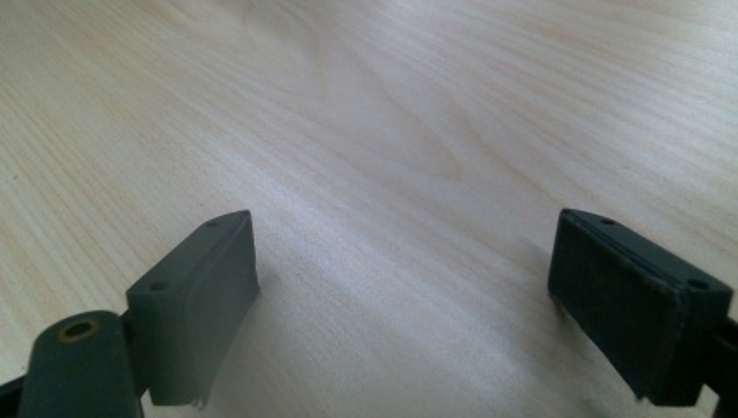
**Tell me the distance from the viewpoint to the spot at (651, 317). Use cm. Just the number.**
6.2

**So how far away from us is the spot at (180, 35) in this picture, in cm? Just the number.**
15.6

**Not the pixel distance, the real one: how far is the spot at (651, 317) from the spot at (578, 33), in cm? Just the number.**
12.8

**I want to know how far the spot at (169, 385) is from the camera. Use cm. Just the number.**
6.3

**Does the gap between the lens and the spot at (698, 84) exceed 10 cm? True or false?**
true

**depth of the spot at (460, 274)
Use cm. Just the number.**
10.4

